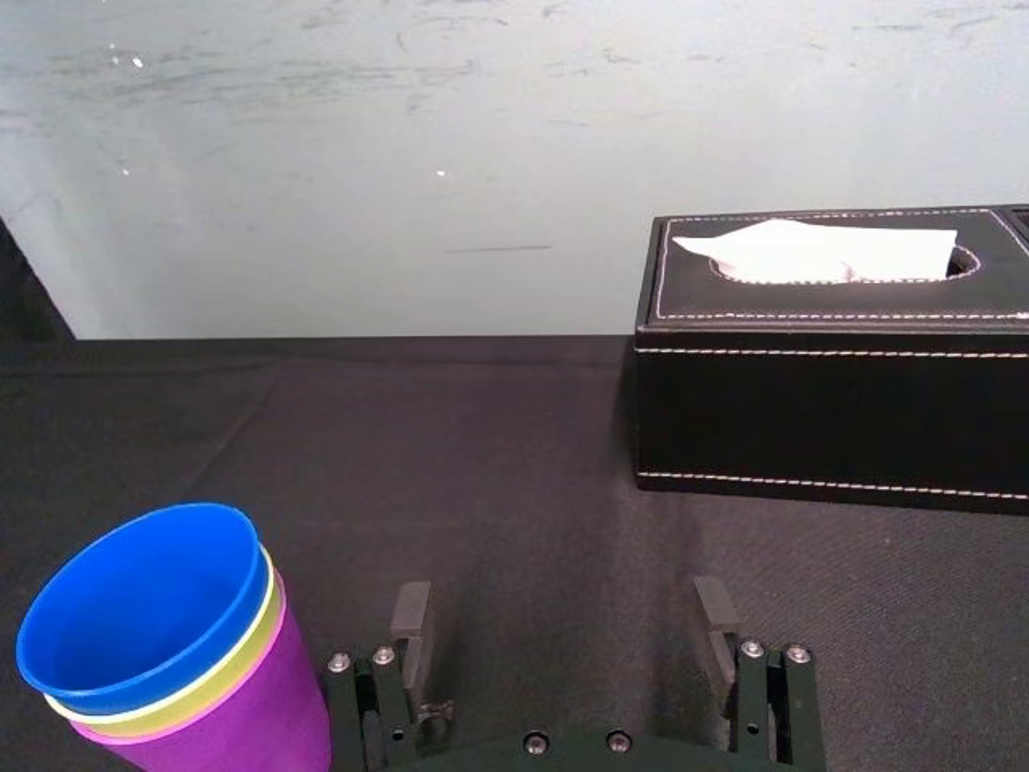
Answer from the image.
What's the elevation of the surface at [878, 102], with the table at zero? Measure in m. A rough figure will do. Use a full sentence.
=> Relative to the table, the height of the surface at [878, 102] is 0.08 m.
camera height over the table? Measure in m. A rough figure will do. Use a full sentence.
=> The camera is 0.24 m above the table.
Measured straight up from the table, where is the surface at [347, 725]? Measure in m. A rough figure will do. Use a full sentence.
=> Relative to the table, the height of the surface at [347, 725] is 0.12 m.
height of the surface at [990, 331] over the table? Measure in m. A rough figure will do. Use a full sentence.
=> Relative to the table, the height of the surface at [990, 331] is 0.09 m.
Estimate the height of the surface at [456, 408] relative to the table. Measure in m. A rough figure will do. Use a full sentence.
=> The surface at [456, 408] is 0.00 m above the table.
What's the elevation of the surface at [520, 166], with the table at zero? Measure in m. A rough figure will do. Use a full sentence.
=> The surface at [520, 166] is 0.04 m above the table.
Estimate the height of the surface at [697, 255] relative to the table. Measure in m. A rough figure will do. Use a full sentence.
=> The surface at [697, 255] is 0.10 m above the table.
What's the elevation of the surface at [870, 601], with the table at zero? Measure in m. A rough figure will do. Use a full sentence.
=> The surface at [870, 601] is 0.00 m above the table.
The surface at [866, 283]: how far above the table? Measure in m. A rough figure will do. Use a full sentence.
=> Measured up from the table, the surface at [866, 283] is at 0.09 m.
